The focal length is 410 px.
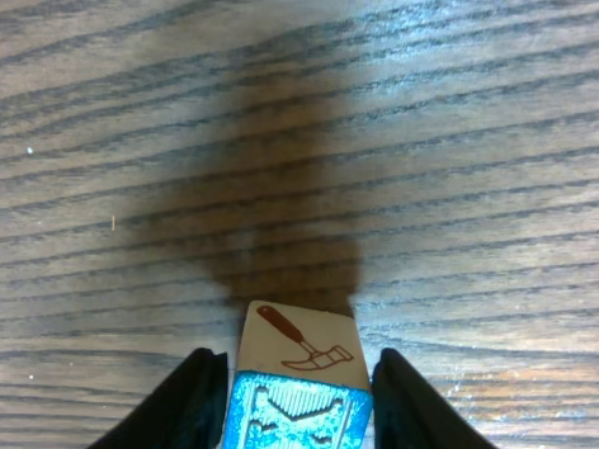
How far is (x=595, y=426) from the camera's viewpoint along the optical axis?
12.7 centimetres

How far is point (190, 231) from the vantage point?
10.9 centimetres

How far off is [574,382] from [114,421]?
0.464ft

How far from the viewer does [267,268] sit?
0.112 metres

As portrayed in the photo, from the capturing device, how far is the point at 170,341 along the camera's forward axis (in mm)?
120

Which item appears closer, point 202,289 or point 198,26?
point 198,26

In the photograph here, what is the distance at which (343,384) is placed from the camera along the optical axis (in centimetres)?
8.5

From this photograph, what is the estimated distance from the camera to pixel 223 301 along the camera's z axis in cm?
11.5

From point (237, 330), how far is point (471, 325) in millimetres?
66

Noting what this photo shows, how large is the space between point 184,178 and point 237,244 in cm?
2.2

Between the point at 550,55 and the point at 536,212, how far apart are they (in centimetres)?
3.7

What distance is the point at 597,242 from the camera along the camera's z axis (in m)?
0.109

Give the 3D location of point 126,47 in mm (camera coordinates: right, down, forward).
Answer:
(-41, -42, 95)

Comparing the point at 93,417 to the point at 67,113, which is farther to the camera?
the point at 93,417

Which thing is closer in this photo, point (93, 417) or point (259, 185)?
point (259, 185)

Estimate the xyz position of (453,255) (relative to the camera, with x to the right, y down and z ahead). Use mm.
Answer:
(41, 8, 110)

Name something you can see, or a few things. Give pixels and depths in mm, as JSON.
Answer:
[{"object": "small picture cube", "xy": [297, 414], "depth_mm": 83}]

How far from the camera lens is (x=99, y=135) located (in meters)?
0.101
